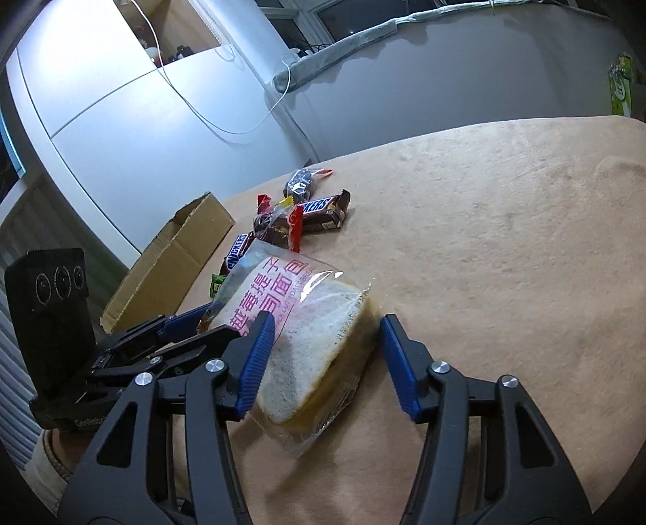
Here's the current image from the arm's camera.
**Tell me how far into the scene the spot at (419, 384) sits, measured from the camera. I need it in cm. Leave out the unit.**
6.8

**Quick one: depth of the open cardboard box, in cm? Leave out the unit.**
27.4

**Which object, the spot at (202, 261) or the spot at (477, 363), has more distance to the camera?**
spot at (202, 261)

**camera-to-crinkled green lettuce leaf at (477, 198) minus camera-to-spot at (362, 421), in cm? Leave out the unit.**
Crinkled green lettuce leaf not found.

